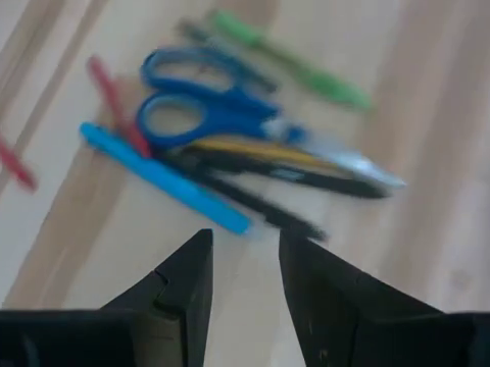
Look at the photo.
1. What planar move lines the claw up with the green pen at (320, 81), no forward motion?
right 6.4 cm, up 4.3 cm
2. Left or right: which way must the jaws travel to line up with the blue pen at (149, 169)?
left
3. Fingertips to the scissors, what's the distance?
13.7 cm
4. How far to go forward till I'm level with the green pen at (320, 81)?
15.2 cm
